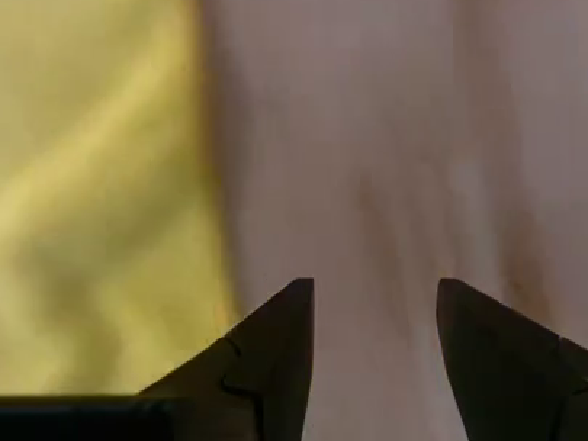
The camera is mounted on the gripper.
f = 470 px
Query: Compute the depth of pixel (174, 144) in camera coordinates.
Result: 0.148 m
Query: Compute the depth of pixel (111, 221) in camera coordinates.
Result: 0.155 m
Query: Compute the depth of pixel (366, 396) in camera coordinates.
Result: 0.145 m
Query: Compute the depth of pixel (41, 238) in camera coordinates.
Result: 0.160 m
Query: Compute the depth of pixel (365, 87) in camera coordinates.
Result: 0.135 m
Query: Compute the depth of pixel (363, 430) in camera coordinates.
Result: 0.146 m
Query: Depth to pixel (411, 251), please.
Result: 0.138 m
